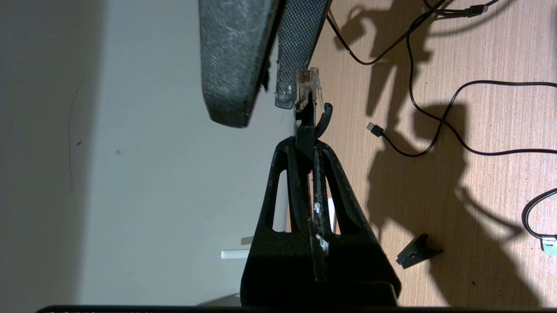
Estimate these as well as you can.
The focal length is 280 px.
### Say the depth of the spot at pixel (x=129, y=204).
435 millimeters

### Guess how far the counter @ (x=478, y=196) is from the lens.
375 millimeters

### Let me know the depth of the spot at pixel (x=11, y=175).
346 millimeters

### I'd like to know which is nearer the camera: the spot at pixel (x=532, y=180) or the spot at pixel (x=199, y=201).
the spot at pixel (x=532, y=180)

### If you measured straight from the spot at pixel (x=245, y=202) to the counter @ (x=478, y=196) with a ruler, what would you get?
392 millimeters

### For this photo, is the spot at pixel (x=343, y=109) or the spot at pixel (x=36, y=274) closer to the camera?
the spot at pixel (x=36, y=274)

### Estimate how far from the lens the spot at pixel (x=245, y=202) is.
576 millimeters

